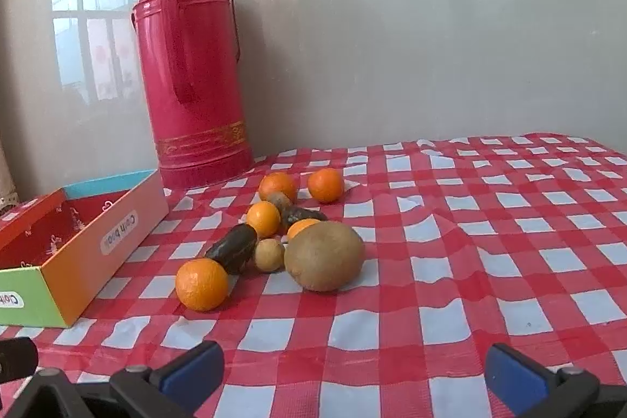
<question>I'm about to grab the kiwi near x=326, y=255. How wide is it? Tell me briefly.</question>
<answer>Somewhere near 5.3 centimeters.</answer>
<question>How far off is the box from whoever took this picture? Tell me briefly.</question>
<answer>Looks like 43.8 centimeters.</answer>
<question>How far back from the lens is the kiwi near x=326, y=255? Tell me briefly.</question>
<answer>Somewhere near 26.7 centimeters.</answer>
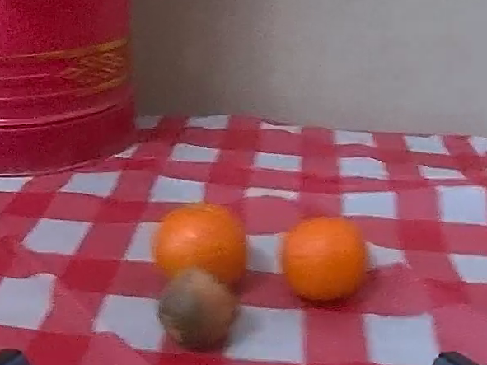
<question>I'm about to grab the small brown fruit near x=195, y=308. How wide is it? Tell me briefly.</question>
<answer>Somewhere near 2.8 centimeters.</answer>
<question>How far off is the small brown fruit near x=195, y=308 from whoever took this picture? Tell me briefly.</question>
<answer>Looks like 22.1 centimeters.</answer>
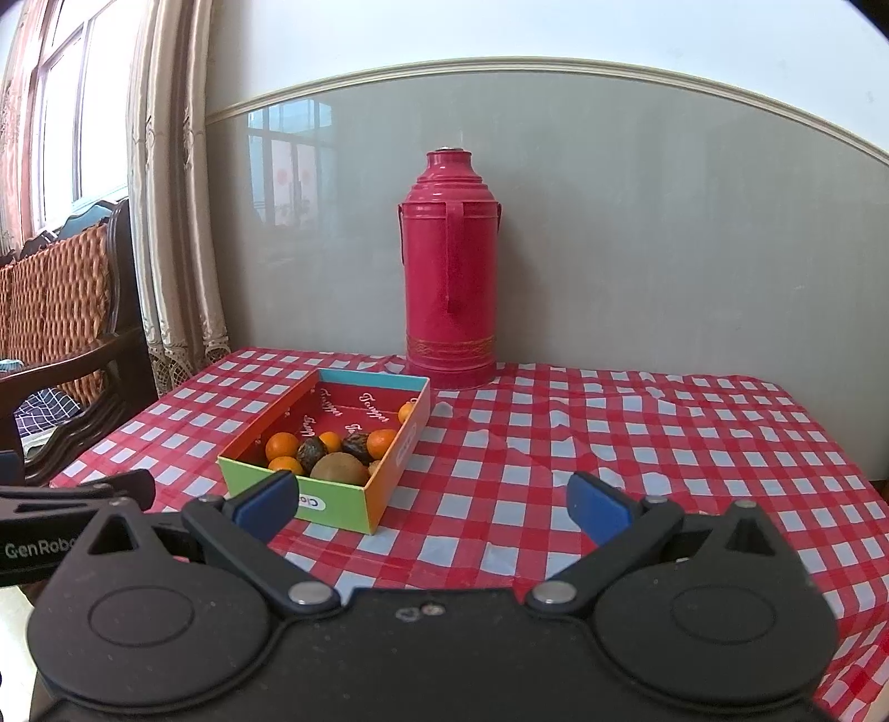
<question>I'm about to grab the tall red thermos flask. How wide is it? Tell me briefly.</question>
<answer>Somewhere near 13.6 centimeters.</answer>
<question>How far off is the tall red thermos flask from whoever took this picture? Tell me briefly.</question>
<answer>Looks like 50.2 centimeters.</answer>
